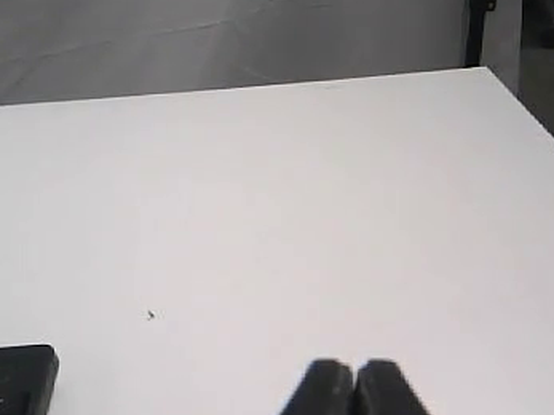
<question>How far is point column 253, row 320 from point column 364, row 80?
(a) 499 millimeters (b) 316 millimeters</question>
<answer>b</answer>
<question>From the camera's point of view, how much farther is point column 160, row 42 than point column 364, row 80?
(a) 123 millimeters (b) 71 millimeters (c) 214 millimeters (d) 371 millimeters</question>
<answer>d</answer>
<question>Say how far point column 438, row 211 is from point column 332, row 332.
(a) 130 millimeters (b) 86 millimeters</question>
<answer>a</answer>
